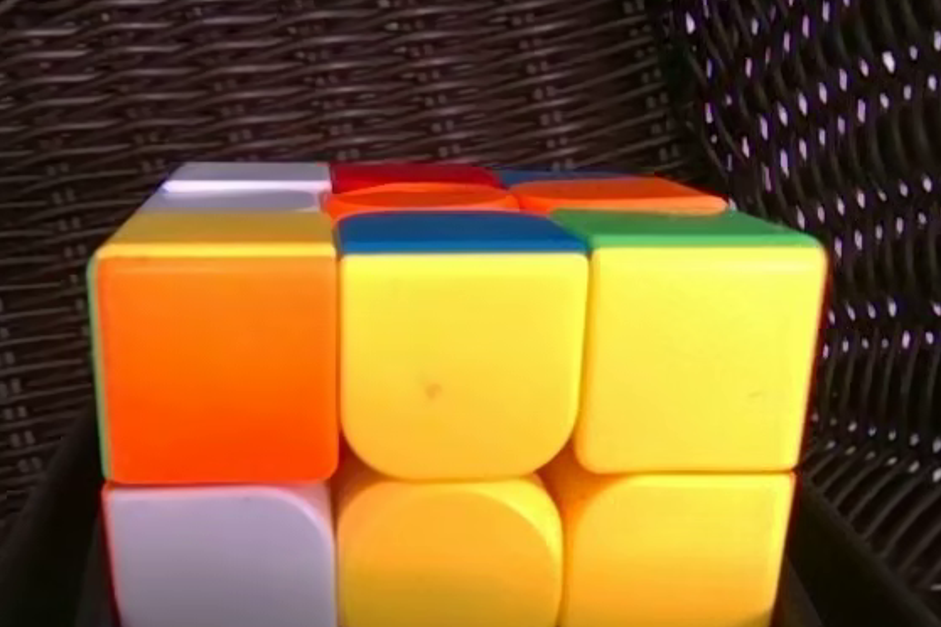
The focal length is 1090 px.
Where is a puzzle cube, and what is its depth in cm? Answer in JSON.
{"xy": [461, 284], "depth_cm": 9.0}
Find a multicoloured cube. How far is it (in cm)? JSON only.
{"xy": [454, 368], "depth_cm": 9.3}
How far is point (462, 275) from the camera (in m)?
0.090
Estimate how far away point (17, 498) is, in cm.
24.6
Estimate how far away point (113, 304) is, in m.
0.091
